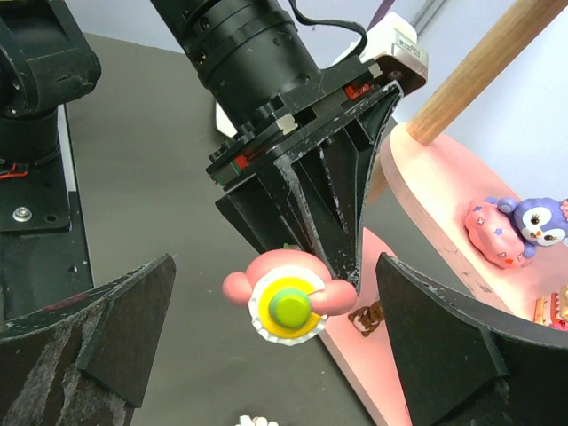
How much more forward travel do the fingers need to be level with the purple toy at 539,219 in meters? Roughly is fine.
0.06 meters along the approach axis.
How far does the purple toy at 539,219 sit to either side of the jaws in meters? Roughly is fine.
Estimate: 0.17 meters to the right.
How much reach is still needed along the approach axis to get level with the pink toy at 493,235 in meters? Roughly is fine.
Roughly 0.06 meters ahead of the tips.
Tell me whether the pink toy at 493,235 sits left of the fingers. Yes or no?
no
